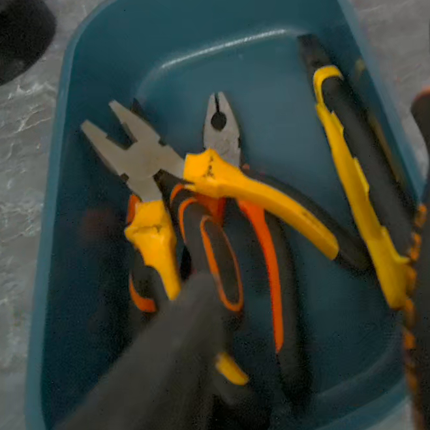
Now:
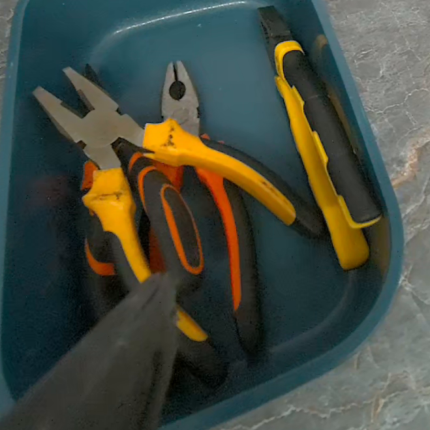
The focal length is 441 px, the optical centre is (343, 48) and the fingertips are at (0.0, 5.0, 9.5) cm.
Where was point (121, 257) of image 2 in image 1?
[161, 292]
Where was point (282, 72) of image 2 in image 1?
[321, 99]
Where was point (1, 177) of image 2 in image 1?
[48, 210]
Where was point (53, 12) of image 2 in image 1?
[102, 49]
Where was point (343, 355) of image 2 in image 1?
[392, 405]
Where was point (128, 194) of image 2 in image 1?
[169, 227]
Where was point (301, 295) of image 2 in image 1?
[347, 339]
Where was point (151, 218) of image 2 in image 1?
[192, 252]
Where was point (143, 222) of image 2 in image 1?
[184, 257]
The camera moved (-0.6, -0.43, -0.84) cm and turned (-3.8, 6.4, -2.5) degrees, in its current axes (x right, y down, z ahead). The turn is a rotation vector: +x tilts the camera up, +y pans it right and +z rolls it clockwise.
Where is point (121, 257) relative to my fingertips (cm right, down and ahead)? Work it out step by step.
Match in image 1: (161, 292)
Lens distortion: small
Without the rotation = (161, 292) rotated by (3.8, -6.4, 2.5) degrees = (97, 258)
Shift in x = 97 - 121 = -24 px
Pixels from centre = 97 - 343 = -246 px
Depth = (focal length · move right - pixels from centre · move ahead) / shift = (441 · (-0.6) - (-246) · (-0.84)) / (-24) = (-264.6 - 206.64) / (-24) = -471.24 / (-24) = 19.6 cm
Right of the camera ≈ -9.8 cm
Down from the camera ≈ 8.8 cm
From the fingertips = (right, down, depth) - fingertips = (-9.8, 8.8, 19.6) - (0.0, 5.0, 9.5) = (-9.8, 3.8, 10.1) cm
Would closing now pinch that exact spot? no
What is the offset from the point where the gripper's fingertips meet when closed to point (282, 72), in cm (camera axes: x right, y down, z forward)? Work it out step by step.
Match in image 1: (321, 99)
Lens distortion: small
Without the rotation = (321, 99) rotated by (3.8, -6.4, 2.5) degrees = (270, 68)
Shift in x = 270 - 282 = -12 px
Pixels from centre = 270 - 343 = -73 px
Depth = (focal length · move right - pixels from centre · move ahead) / shift = (441 · (-0.6) - (-73) · (-0.84)) / (-12) = (-264.6 - 61.32) / (-12) = -325.92 / (-12) = 27.2 cm
Right of the camera = (x - centre x) · depth / focal length = (282 - 343) · 27.2 / 441 = -3.8 cm
Down from the camera = (y - centre y) · depth / focal length = (72 - 48) · 27.2 / 441 = 1.5 cm
From the fingertips = (right, down, depth) - fingertips = (-3.8, 1.5, 27.2) - (0.0, 5.0, 9.5) = (-3.8, -3.5, 17.7) cm
Would closing now pinch that exact spot? no
